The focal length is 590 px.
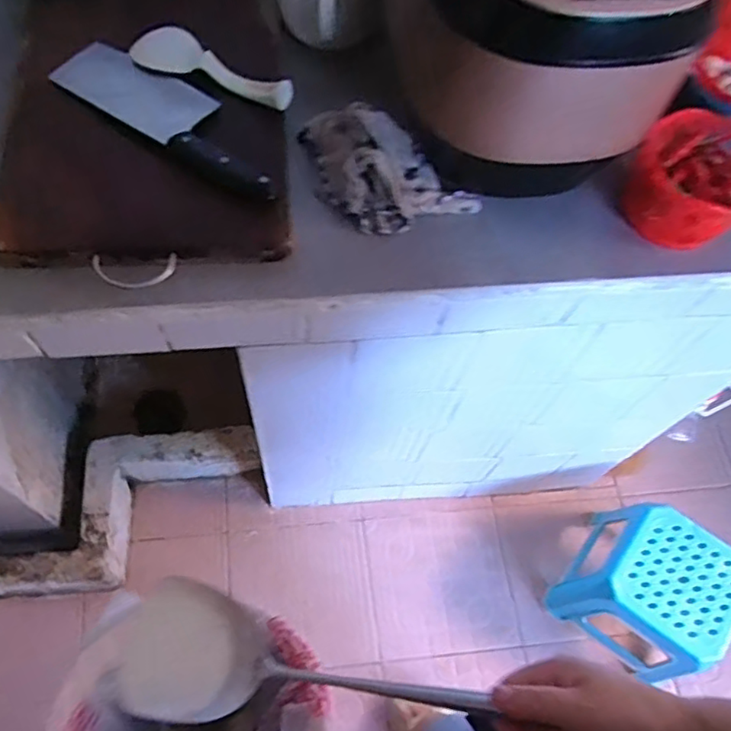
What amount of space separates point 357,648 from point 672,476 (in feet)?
2.98

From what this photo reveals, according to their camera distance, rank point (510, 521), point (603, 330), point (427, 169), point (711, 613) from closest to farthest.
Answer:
point (427, 169), point (603, 330), point (711, 613), point (510, 521)

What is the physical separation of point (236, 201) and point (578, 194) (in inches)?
14.32

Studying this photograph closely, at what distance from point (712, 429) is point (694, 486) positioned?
148 millimetres

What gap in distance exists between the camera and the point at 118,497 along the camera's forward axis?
113.0cm

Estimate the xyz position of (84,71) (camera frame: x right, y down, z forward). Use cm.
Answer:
(-30.3, -31.0, 66.2)

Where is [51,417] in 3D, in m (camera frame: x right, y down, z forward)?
(-0.612, 0.104, 1.111)

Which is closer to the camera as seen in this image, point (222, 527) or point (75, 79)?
point (75, 79)

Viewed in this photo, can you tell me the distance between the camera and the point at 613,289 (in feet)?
2.19

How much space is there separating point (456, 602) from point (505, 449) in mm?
346

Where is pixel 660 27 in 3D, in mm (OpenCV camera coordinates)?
(227, -256, 504)

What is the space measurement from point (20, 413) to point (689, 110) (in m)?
1.03

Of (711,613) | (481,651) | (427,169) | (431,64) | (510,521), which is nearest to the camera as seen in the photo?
(431,64)

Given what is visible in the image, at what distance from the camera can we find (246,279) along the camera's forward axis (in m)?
0.60

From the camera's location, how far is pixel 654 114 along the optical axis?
575 mm

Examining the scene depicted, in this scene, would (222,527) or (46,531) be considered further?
(222,527)

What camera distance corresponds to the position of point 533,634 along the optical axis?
3.784ft

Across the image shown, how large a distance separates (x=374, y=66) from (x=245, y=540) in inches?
36.02

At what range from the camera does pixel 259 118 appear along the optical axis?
643mm

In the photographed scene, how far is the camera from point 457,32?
1.765 feet

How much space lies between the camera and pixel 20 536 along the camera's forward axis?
107.8 centimetres

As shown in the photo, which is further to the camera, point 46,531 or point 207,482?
point 207,482

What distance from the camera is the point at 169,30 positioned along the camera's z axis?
689mm
